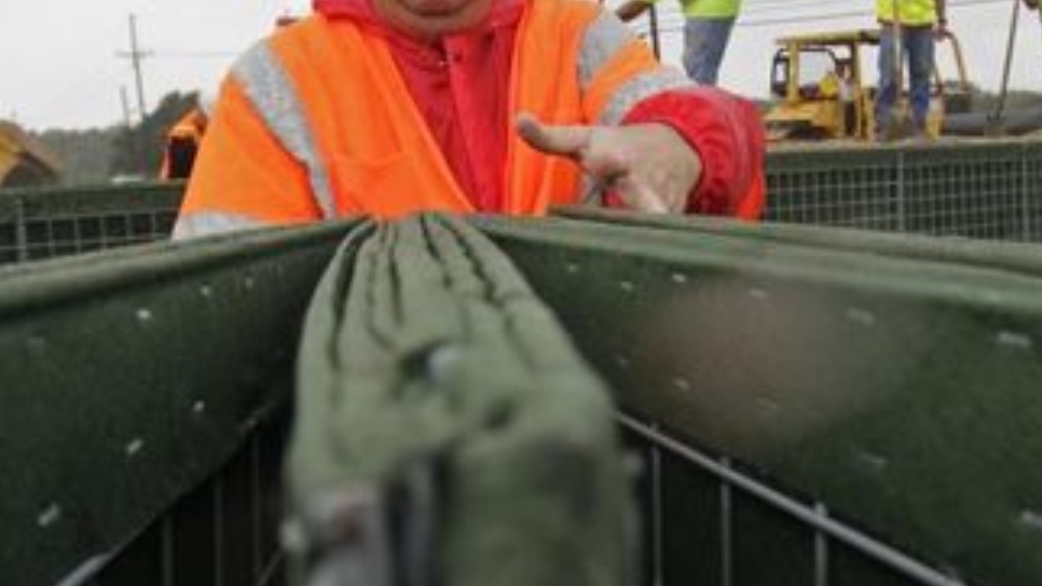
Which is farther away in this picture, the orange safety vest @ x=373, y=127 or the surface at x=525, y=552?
That's the orange safety vest @ x=373, y=127.
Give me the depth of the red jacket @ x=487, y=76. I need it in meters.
It's about 1.876 meters away.
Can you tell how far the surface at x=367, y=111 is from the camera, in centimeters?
I'd say 178.8 centimeters.
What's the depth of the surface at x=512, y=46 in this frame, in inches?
Approximately 74.5 inches.
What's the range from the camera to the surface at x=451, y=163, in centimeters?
185.1 centimeters, roughly.
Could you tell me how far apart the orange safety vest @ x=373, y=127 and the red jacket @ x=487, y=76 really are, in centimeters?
Estimated: 17.1 centimeters.
